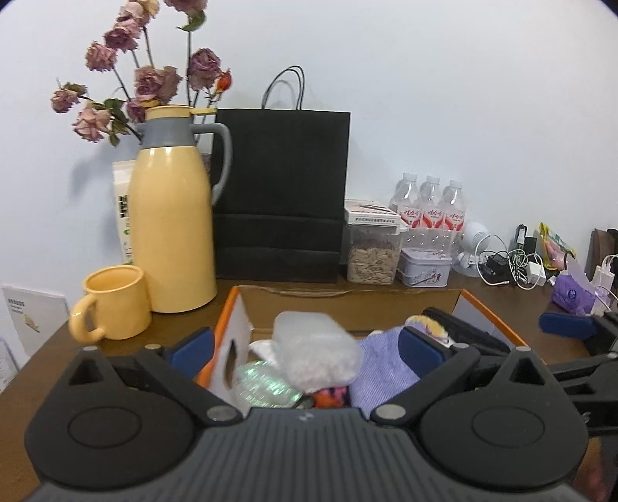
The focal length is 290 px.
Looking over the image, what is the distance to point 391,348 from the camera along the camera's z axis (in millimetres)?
275

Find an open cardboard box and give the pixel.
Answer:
(348, 309)

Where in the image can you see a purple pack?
(571,297)

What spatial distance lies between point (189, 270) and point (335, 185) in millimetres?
290

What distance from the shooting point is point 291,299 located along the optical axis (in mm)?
371

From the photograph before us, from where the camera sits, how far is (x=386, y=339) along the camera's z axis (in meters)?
0.284

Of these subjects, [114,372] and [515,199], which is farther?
[515,199]

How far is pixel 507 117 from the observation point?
1.882 ft

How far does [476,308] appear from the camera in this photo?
34.4cm

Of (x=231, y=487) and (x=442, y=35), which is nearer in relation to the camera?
(x=231, y=487)

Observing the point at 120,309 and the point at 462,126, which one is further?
the point at 462,126

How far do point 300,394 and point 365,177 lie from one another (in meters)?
0.512

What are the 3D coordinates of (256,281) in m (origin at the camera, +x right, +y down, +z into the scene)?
(-0.098, 0.045, 0.557)

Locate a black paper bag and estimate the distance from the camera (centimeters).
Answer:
(281, 193), 51.5 centimeters

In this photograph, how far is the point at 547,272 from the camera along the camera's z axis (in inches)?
24.19

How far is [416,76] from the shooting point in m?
0.540

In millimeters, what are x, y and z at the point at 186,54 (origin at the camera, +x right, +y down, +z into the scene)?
(-274, -464, 492)

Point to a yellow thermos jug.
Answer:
(169,232)

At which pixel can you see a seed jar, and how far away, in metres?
(372, 255), 0.543 metres

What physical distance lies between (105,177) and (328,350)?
683 millimetres

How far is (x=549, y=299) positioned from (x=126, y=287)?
0.846 metres

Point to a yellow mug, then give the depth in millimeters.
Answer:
(116, 304), 312 millimeters

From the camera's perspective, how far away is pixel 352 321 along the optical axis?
38.8 cm
